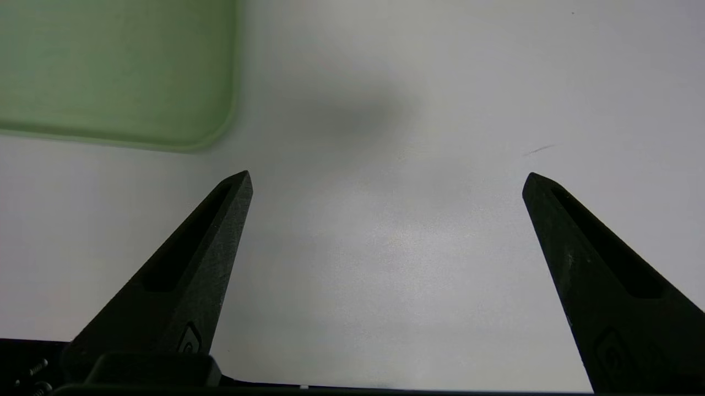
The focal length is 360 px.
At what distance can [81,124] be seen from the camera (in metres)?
0.219

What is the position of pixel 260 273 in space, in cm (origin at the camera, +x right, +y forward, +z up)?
(-6.5, 24.5, -5.0)

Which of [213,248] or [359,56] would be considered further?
[359,56]

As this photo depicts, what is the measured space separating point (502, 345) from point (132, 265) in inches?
10.57

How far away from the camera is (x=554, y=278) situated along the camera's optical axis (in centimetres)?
10.1

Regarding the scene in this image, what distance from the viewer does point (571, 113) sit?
23.6cm

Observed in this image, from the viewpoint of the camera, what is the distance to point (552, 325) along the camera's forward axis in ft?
0.865

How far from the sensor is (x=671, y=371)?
6.2 centimetres

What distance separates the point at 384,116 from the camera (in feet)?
0.754

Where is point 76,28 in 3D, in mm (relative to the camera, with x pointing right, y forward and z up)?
(-165, 209, 102)

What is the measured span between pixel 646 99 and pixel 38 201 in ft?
1.328

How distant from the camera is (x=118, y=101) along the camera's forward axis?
0.715 ft

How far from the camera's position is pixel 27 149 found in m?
0.222

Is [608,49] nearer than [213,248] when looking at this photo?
No

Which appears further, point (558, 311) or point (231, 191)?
point (558, 311)

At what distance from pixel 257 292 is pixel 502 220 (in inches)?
6.95

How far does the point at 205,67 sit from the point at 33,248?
0.546 feet

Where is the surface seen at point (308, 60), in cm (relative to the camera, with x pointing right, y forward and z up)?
(-2.9, 22.1, 8.7)

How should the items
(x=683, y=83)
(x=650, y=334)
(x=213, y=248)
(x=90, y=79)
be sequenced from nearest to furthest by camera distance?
1. (x=650, y=334)
2. (x=213, y=248)
3. (x=90, y=79)
4. (x=683, y=83)

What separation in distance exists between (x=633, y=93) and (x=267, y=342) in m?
0.302

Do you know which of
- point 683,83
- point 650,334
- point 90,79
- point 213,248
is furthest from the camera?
point 683,83

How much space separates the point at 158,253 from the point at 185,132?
16.1 cm

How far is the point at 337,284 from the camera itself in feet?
0.819
